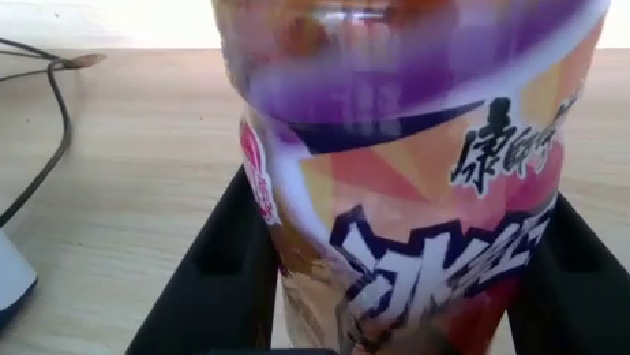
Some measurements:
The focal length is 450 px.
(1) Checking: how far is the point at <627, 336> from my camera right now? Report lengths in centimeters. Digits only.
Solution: 6.5
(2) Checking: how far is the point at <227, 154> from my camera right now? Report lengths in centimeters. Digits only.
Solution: 33.6
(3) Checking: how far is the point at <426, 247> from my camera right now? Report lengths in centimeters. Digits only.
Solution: 7.3
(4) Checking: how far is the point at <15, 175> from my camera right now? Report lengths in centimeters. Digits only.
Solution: 36.0
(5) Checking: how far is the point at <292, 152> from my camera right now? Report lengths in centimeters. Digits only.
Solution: 7.3
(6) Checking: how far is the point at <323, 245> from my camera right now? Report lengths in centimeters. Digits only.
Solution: 7.9
